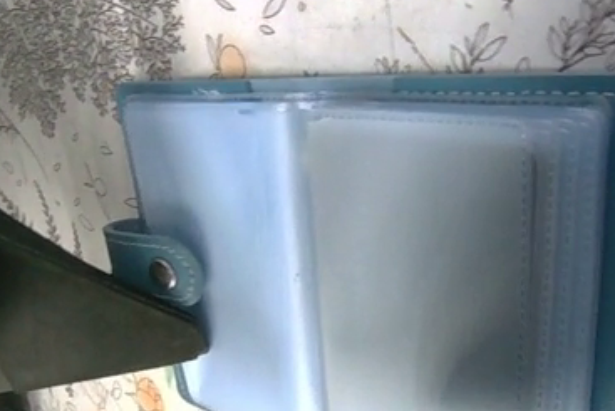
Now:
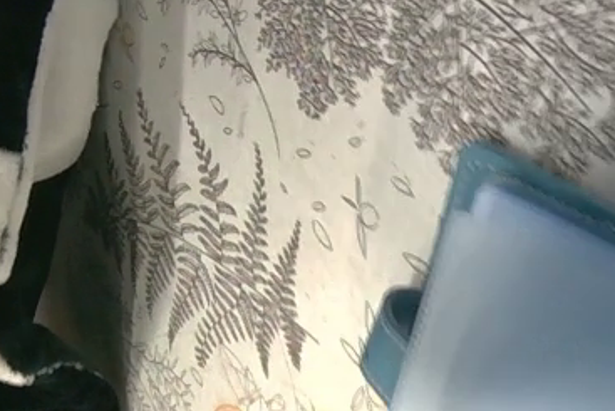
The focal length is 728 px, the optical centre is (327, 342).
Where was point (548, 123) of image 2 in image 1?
[144, 49]
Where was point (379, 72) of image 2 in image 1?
[67, 78]
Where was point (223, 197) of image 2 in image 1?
hidden
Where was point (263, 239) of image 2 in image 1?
hidden
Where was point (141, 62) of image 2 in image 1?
out of view
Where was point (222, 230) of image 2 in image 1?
hidden
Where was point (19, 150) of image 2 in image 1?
out of view
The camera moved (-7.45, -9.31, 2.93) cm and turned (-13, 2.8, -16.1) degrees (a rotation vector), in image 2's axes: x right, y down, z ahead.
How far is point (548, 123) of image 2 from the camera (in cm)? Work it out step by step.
Same point in image 1: (144, 49)
Lens distortion: small
With the camera's turn undone = (144, 49) rotated by (13, -2.8, 16.1) degrees = (205, -223)
Disparity in y = -223 - 123 = -346 px
Pixels from centre = -223 - 342 = -565 px
Depth = (focal length × move down - pixels from centre × move ahead) / disparity = (728 × (-9.31) - (-565) × 2.93) / (-346) = (-6777.68 - (-1655.45)) / (-346) = -5122.23 / (-346) = 14.8 cm
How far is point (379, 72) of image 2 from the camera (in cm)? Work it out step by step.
Same point in image 1: (67, 78)
Lens distortion: small
With the camera's turn undone = (67, 78) rotated by (13, -2.8, 16.1) degrees = (111, -216)
Disparity in y = -216 - 72 = -288 px
Pixels from centre = -216 - 342 = -558 px
Depth = (focal length × move down - pixels from centre × move ahead) / disparity = (728 × (-9.31) - (-558) × 2.93) / (-288) = (-6777.68 - (-1634.94)) / (-288) = -5142.74 / (-288) = 17.9 cm
